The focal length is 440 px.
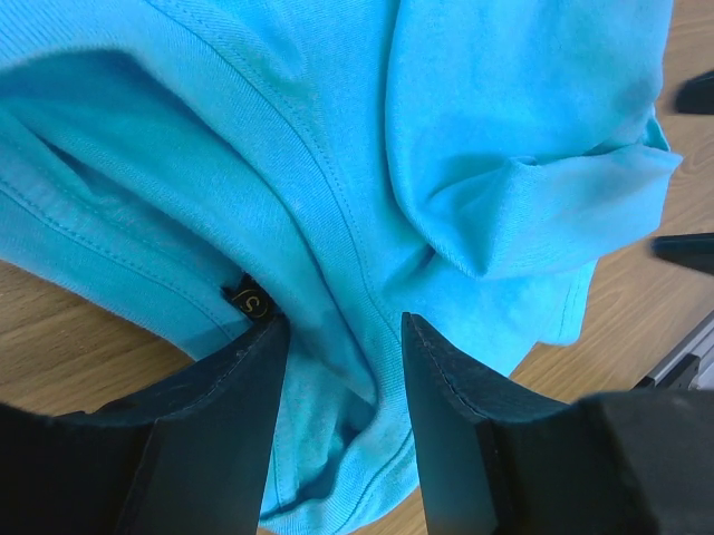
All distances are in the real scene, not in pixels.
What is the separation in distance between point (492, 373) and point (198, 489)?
0.059 meters

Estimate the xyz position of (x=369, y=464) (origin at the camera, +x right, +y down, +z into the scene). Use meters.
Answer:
(0.004, 0.075, 0.172)

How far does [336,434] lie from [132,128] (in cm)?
12.7

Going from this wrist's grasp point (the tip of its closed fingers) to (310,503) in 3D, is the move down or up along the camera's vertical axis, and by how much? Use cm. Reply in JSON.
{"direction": "down", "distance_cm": 7.1}

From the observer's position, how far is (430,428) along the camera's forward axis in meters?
0.091

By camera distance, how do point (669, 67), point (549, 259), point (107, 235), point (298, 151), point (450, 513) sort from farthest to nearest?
point (669, 67) → point (549, 259) → point (298, 151) → point (107, 235) → point (450, 513)

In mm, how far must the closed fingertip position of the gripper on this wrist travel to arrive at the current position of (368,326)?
13

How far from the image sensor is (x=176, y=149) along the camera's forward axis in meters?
0.114

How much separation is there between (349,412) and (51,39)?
0.145m

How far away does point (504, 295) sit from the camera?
19.3 centimetres

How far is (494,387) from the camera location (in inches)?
3.24

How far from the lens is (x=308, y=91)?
0.416 feet

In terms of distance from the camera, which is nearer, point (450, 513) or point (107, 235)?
point (450, 513)

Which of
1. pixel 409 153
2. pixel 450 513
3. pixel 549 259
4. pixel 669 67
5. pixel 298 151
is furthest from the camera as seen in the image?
pixel 669 67

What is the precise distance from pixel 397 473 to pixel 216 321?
3.99 inches

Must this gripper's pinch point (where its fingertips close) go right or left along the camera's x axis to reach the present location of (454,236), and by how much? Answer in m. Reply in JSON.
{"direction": "right", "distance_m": 0.041}

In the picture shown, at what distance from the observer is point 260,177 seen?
0.416 feet

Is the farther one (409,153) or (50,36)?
(409,153)

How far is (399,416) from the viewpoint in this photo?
0.170m

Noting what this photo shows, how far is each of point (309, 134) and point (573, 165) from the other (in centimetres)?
11.1

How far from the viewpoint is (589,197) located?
18.4cm

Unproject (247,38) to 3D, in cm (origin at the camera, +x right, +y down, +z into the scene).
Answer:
(-2.8, -5.8, 10.7)

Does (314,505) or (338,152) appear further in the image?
(314,505)

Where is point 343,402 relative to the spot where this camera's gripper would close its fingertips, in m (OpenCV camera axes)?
(-0.001, 0.034, 0.020)

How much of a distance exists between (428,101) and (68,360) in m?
0.140

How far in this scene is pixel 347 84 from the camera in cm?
13.7

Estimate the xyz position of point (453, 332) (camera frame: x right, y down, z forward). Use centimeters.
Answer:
(3.8, 2.4, 17.7)
